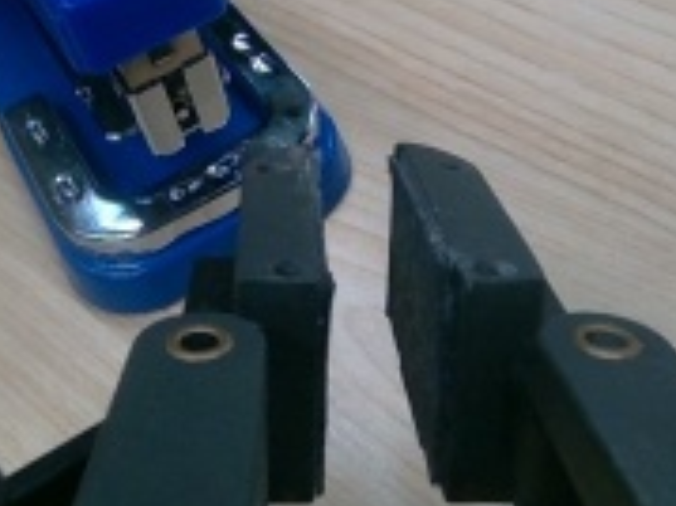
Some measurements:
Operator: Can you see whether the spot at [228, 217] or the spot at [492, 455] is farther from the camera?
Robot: the spot at [228, 217]
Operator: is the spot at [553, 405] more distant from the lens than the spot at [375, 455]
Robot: no
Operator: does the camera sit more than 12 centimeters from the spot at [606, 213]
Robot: yes
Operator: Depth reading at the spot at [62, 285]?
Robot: 15.4 centimeters
